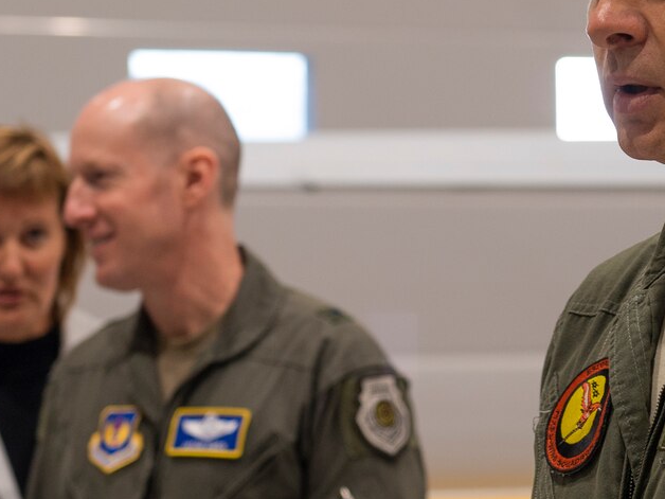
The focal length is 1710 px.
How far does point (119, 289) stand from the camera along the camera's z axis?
8.46ft

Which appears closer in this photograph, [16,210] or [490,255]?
[16,210]

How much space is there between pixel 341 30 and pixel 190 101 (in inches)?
355

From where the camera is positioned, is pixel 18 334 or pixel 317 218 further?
pixel 317 218

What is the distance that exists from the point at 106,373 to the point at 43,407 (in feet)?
0.53

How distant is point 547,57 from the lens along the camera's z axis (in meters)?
11.8

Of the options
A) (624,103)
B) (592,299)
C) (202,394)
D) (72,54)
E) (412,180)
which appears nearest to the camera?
(624,103)

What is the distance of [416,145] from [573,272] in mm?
6007

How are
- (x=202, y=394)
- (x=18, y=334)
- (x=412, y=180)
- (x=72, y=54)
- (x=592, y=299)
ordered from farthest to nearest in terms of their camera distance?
(x=72, y=54)
(x=412, y=180)
(x=18, y=334)
(x=202, y=394)
(x=592, y=299)

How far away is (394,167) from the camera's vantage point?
19.1 feet

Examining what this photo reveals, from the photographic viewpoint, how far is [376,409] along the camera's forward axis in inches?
97.5

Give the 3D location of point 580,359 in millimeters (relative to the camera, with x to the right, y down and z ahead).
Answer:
(212, 94, 1446)

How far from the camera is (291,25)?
454 inches

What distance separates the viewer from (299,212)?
11303 mm

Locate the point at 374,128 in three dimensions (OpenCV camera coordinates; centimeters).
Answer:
(29, -82, 1174)

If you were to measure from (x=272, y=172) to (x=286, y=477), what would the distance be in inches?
134

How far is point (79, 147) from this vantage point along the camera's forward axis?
2.61 metres

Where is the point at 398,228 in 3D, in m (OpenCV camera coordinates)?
(0.45, -0.14, 11.54)

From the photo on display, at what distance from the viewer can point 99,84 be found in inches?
447

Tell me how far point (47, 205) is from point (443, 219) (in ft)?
28.7

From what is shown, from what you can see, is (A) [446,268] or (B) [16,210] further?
(A) [446,268]

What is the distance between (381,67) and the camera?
1161 cm

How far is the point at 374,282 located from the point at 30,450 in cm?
874
